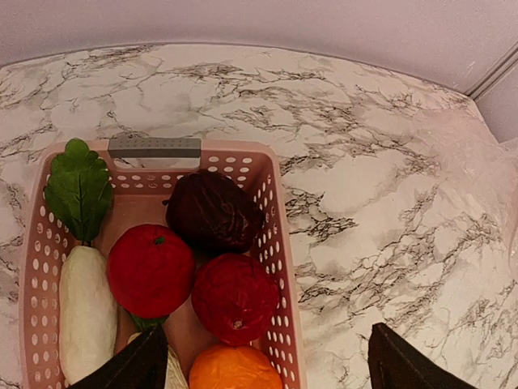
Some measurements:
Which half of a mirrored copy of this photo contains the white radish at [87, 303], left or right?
Right.
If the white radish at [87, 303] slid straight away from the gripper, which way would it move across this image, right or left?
Left.
